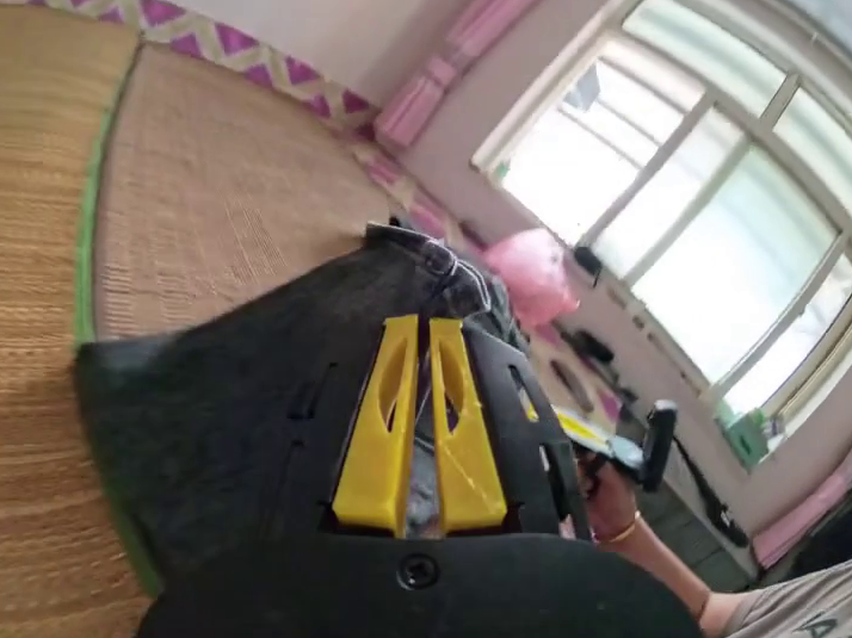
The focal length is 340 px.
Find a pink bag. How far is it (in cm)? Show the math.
Position in the image: (530, 266)
Opposite edges: (513, 235), (554, 318)
Span in pixels = sqrt((554 - 513)**2 + (318 - 235)**2) = 93 px
Real span ~ 36.1 cm
Distance = focal length * real span / span in pixels = 340 * 36.1 / 93 = 132.0 cm
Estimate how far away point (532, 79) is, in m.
1.690
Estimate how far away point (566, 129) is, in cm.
178.5
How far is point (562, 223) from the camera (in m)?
1.816
